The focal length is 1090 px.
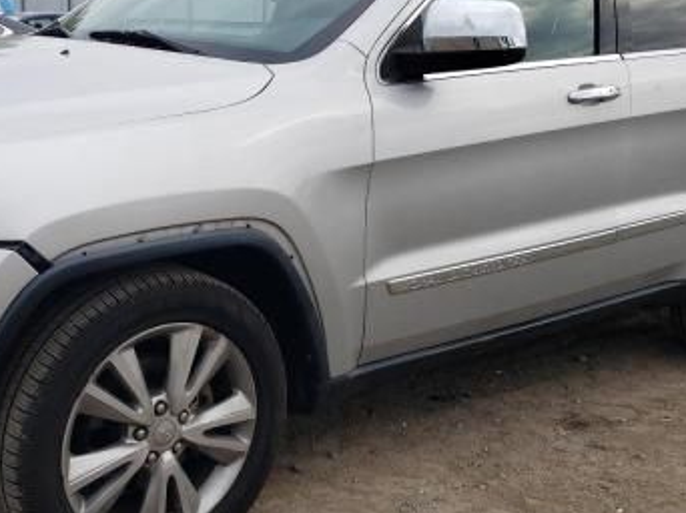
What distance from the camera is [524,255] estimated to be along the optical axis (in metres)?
3.34

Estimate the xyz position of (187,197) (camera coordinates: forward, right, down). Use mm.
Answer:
(2500, -361, -137)

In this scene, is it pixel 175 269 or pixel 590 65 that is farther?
pixel 590 65

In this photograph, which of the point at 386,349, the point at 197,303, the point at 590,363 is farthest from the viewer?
the point at 590,363

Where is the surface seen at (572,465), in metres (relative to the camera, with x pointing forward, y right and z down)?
(3.56, 0.73, 0.67)

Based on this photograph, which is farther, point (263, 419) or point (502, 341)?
point (502, 341)

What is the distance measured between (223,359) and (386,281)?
548 millimetres

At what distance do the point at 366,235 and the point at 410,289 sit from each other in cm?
24

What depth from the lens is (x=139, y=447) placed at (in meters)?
2.56

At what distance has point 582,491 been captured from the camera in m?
3.38

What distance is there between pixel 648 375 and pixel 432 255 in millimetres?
1694

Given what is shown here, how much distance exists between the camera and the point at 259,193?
2.63 m

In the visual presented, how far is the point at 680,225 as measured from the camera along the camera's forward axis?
392cm

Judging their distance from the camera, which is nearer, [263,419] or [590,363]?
[263,419]

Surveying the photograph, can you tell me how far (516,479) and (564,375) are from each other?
40.3 inches

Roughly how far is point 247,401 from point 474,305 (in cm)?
85

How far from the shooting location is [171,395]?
258 centimetres

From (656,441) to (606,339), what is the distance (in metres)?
1.10

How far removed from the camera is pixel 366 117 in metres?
2.87

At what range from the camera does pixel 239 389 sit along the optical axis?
108 inches

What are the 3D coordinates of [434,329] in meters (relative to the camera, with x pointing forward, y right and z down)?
(3.20, 0.26, 0.21)

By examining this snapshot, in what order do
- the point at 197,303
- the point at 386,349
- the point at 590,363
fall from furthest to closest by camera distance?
1. the point at 590,363
2. the point at 386,349
3. the point at 197,303

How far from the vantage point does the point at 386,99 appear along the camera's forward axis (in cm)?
293
